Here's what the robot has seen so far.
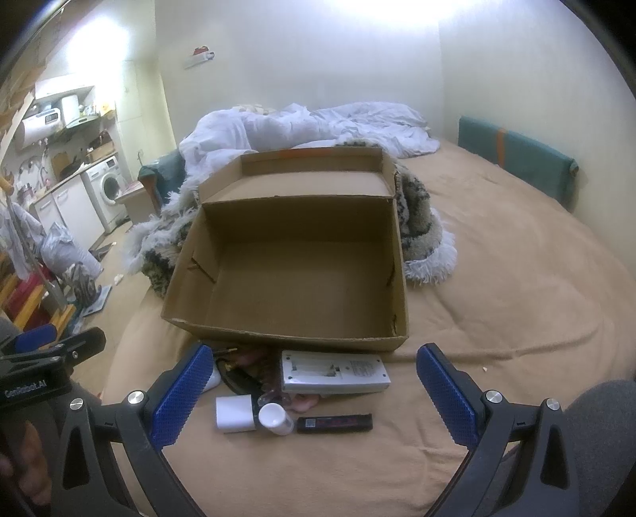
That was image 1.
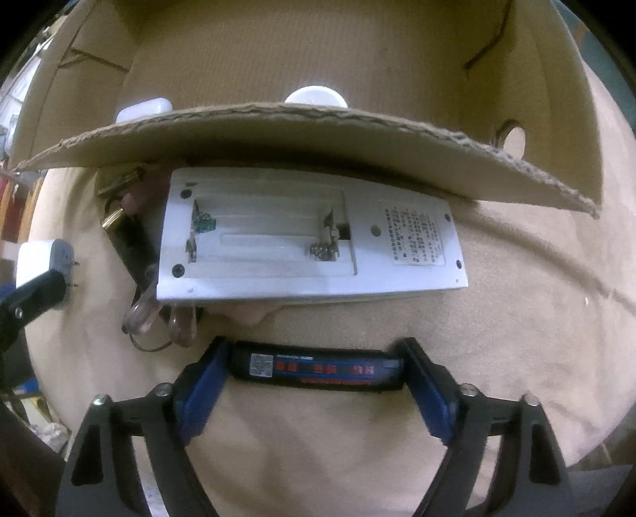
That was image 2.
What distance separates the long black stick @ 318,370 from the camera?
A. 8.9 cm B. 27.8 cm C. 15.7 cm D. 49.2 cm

A

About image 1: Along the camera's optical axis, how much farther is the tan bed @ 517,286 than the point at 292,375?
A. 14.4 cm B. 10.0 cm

B

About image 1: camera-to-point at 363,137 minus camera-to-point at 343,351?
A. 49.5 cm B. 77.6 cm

B

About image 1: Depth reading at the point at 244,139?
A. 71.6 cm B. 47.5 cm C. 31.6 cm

A

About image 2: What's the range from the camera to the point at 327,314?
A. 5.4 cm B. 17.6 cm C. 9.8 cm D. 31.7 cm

C

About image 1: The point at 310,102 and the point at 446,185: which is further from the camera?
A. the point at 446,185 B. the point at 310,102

B

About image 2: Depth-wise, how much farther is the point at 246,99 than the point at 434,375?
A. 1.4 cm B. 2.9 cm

B

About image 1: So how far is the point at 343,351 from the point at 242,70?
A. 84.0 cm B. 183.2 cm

B

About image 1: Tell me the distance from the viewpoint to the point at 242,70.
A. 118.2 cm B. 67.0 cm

A

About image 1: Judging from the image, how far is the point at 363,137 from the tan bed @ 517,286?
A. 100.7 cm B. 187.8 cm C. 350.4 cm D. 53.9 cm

A

